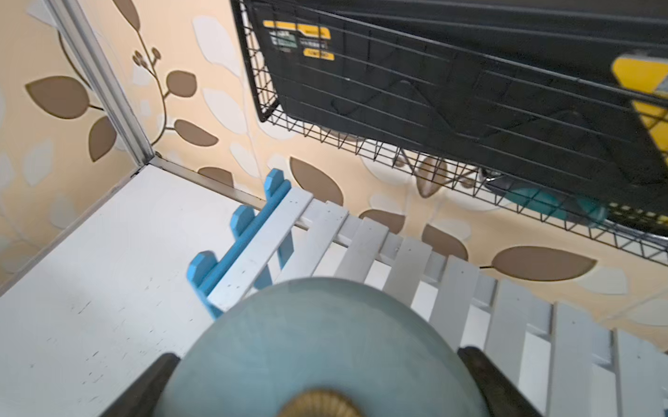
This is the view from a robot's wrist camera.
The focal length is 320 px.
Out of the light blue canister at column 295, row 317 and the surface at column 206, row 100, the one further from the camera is the surface at column 206, row 100.
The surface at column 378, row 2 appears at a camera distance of 5.2 inches.
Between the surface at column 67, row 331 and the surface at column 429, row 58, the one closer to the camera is the surface at column 429, row 58.
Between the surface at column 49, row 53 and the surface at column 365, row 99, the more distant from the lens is the surface at column 49, row 53.
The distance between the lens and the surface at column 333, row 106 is 7.6 inches.
